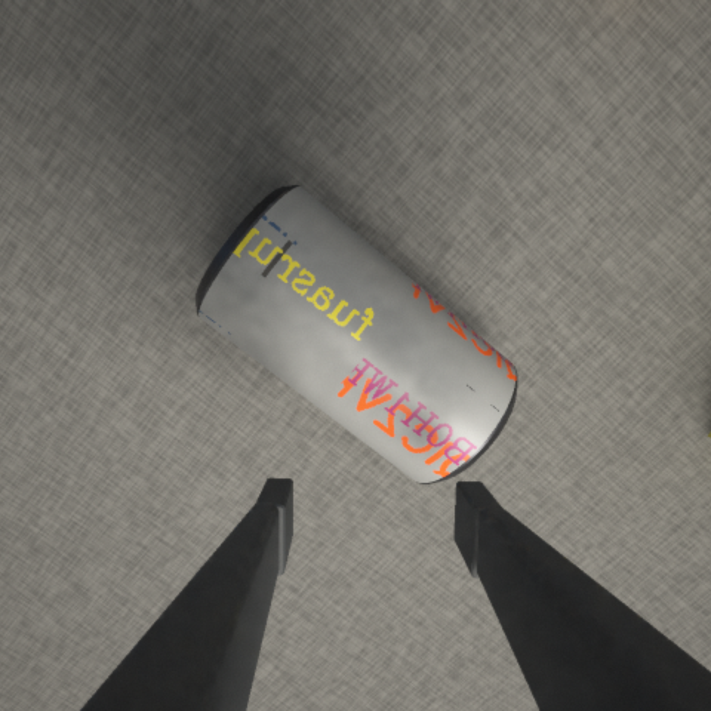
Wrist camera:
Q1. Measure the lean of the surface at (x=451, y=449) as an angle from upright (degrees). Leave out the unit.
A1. 80

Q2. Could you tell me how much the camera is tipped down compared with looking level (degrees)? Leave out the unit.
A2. 76

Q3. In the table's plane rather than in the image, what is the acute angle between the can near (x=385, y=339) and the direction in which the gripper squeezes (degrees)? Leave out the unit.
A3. 38

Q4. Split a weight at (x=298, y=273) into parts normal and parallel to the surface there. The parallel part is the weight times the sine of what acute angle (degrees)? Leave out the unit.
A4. 17

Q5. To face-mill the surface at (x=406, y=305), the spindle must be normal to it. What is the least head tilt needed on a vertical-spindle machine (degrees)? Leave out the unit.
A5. 48

